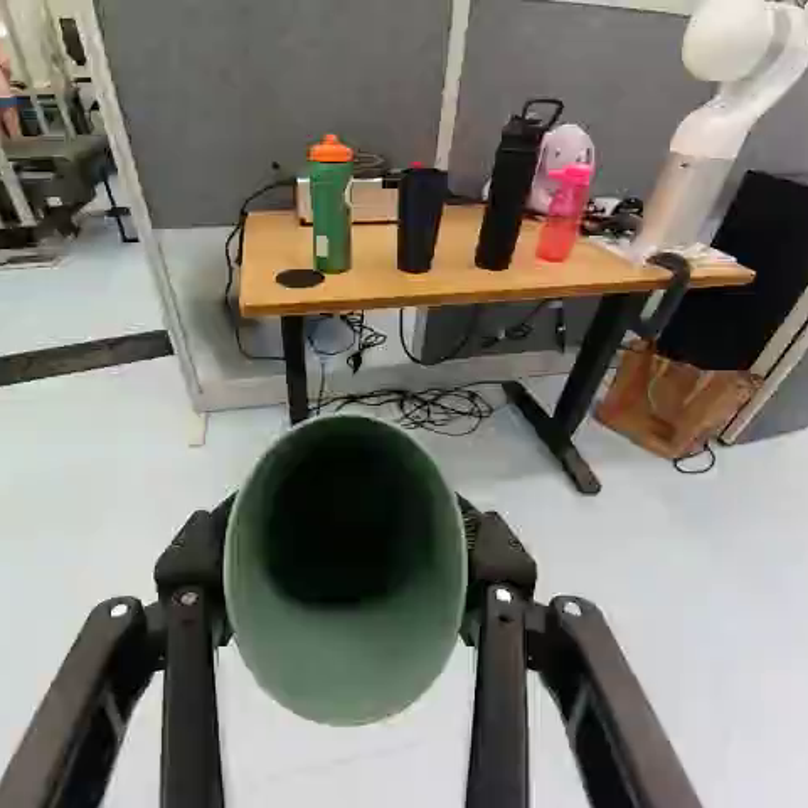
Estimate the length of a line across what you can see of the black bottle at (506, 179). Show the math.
Physical size ~ 7.6 cm
Endpoints: (492, 174), (531, 188)
Size in the image = sqrt((531 - 492)**2 + (188 - 174)**2) = 41 px
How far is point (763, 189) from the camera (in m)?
1.177
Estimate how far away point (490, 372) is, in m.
1.705
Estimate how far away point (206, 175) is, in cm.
110.4
